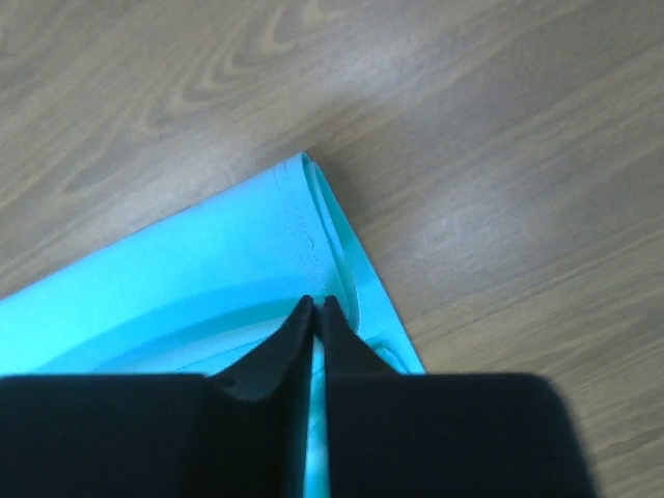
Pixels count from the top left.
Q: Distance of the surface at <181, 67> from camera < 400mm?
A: yes
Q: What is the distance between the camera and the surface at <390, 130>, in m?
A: Somewhere near 0.190m.
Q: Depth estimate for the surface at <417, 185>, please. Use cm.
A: Roughly 19.7cm.
